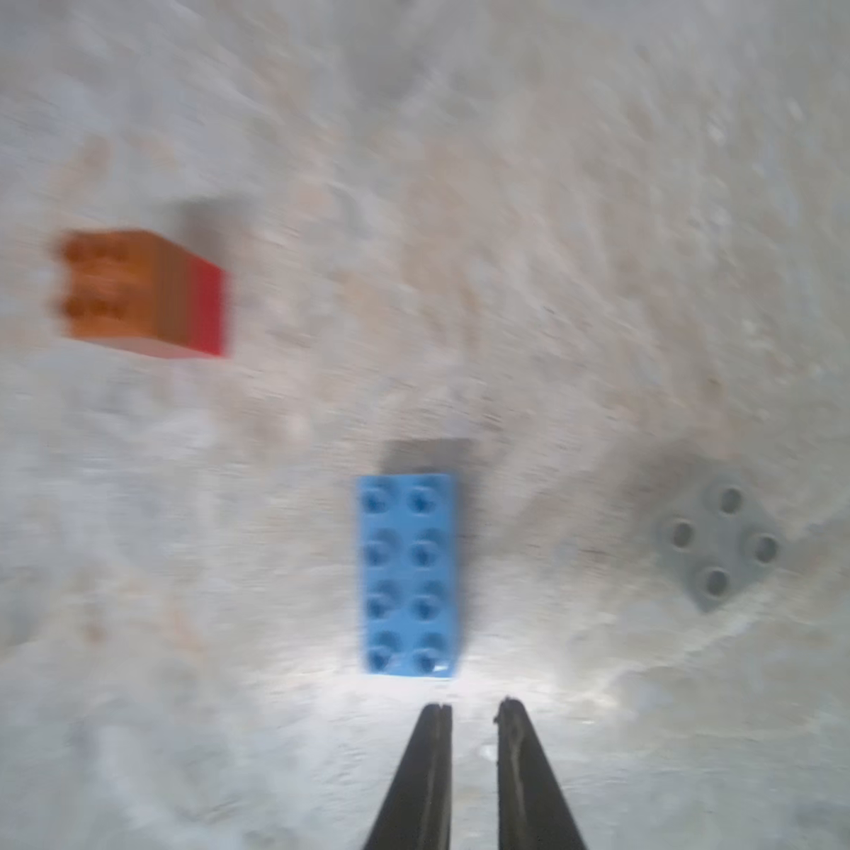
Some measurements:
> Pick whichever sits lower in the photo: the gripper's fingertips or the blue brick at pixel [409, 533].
the gripper's fingertips
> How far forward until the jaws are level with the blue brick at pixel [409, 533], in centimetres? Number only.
6.7
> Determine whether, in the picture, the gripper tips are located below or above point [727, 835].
above
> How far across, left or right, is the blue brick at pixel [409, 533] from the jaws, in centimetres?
2.2 to the left
